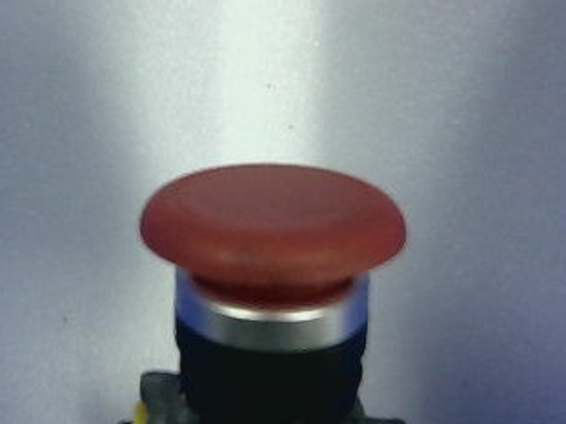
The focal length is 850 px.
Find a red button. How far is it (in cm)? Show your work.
Location: (262, 232)
Endpoints: (142, 233), (404, 233)
Span in pixels = 404 - 142 = 262 px
True span ~ 4.2 cm
Distance = focal length * true span / span in pixels = 850 * 4.2 / 262 = 13.6 cm
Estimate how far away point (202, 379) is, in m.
0.14
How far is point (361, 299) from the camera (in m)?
0.13
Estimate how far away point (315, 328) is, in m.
0.13
